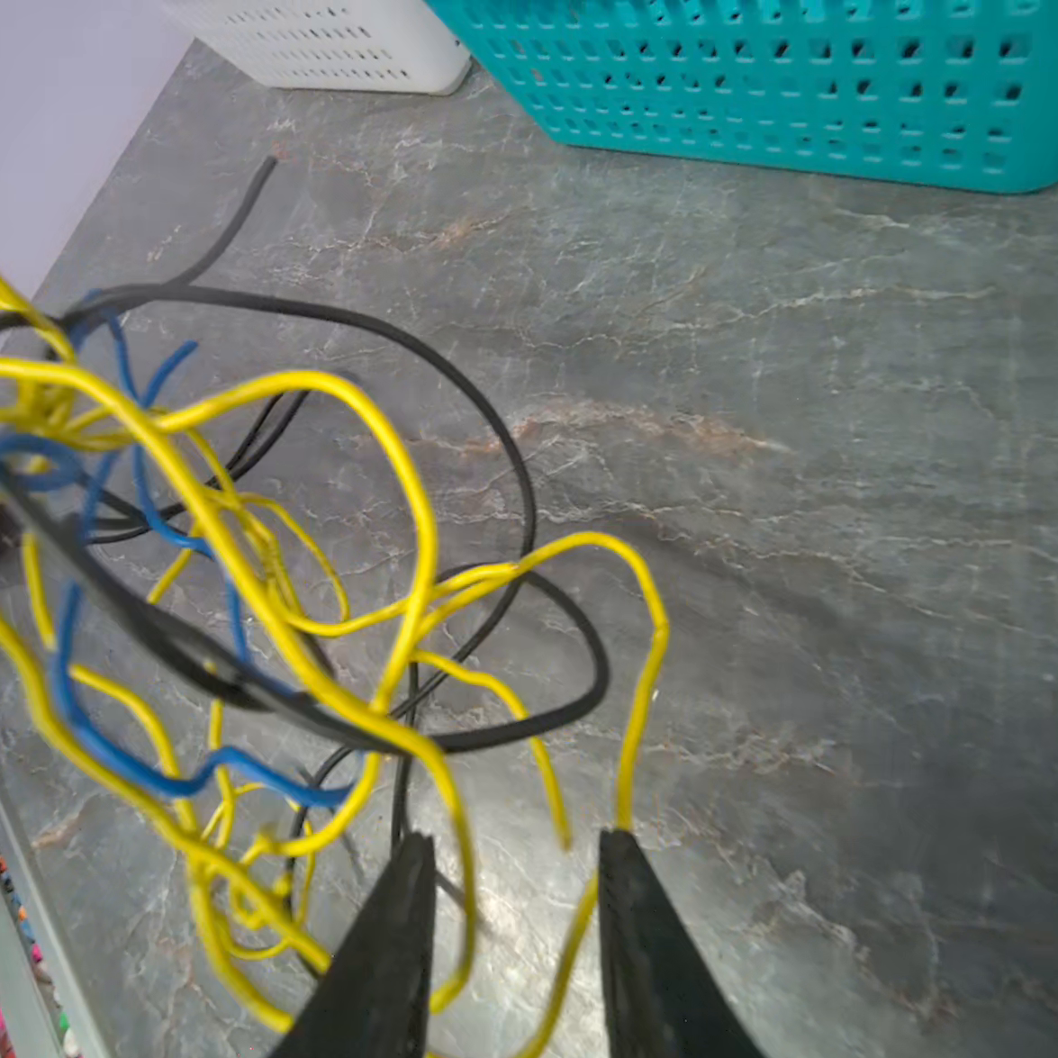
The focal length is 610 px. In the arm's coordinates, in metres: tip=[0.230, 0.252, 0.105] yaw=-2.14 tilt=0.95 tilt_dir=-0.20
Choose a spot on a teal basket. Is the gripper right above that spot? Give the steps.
Teal basket: pixel (977, 95)
Going straight down, the gripper lands at: (660, 830)
Gap right in the picture ≈ 0.106 m
Gap up in the picture ≈ 0.156 m
Picture right, in the arm's axes = (cos(yaw), sin(yaw)) = (cos(-2.14), sin(-2.14)) = (-0.539, -0.842)
Picture up, in the arm's axes = (-sin(yaw), cos(yaw)) = (0.842, -0.539)
Move = gap right * picture right + gap up * picture up = 0.106 * (-0.539, -0.842) + 0.156 * (0.842, -0.539) = (0.074, -0.173) m
New position = tip + move = (0.230, 0.252) + (0.074, -0.173) = (0.304, 0.079) m
Distance to move = sqrt(0.074^2 + (-0.173)^2) = 0.188 m
Lined up (within 0.02 m)? 0.188 >= 0.02, so no
